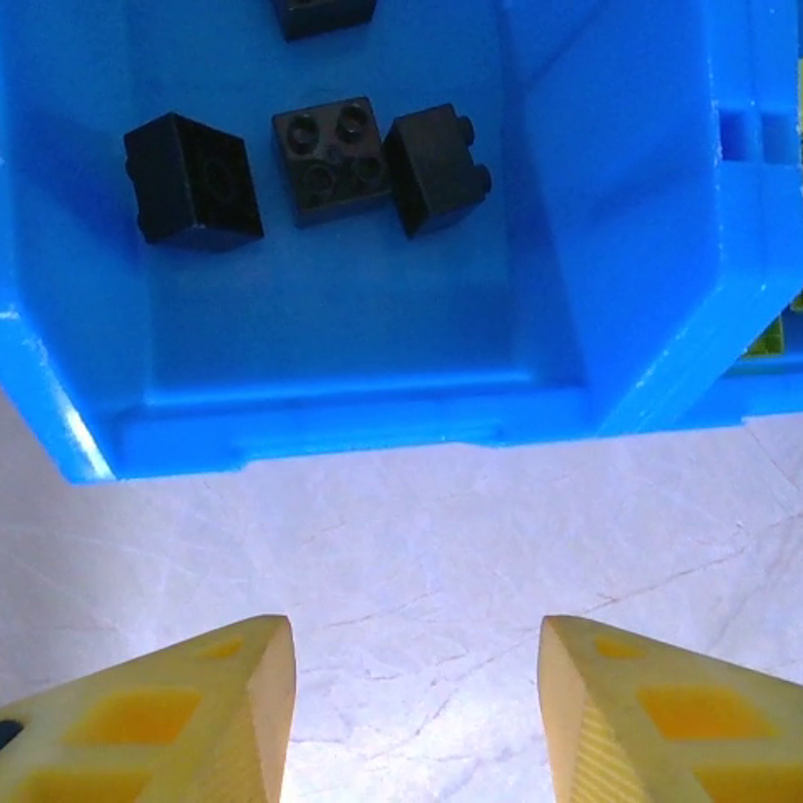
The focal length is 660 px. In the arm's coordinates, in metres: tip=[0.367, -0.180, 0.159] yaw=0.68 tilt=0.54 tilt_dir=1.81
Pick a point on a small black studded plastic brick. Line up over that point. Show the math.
Small black studded plastic brick: pixel (188, 168)
Spot straight below the gripper: (313, 516)
Gap right in the image ≈ -0.039 m
Gap up in the image ≈ 0.103 m
Image right, in the arm's axes = (cos(yaw), sin(yaw)) = (cos(0.68), sin(0.68)) = (0.778, 0.629)
Image up, in the arm's axes = (-sin(yaw), cos(yaw)) = (-0.629, 0.778)
Move = gap right × image right + gap up × image up = -0.039 × (0.778, 0.629) + 0.103 × (-0.629, 0.778) = (-0.095, 0.056) m
Target = tip + move = (0.367, -0.180) + (-0.095, 0.056) = (0.272, -0.124) m
Length of the move = √((-0.095)² + 0.056²) = 0.110 m
Lined up before the move (within 0.02 m)? 0.110 ≥ 0.02, so no
